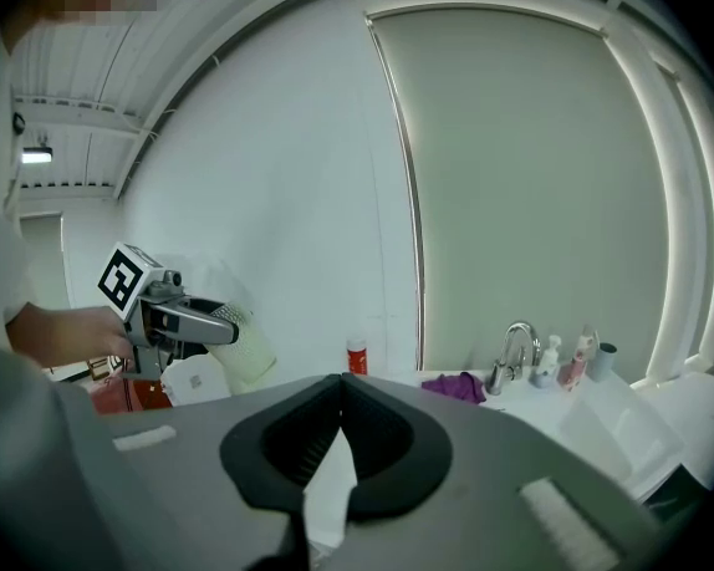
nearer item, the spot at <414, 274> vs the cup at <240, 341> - the cup at <240, 341>
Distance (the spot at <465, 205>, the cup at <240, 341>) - 79.3 centimetres
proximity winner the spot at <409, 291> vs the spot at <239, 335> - the spot at <239, 335>
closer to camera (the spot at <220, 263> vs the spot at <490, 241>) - the spot at <490, 241>
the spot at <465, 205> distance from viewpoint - 63.2 centimetres
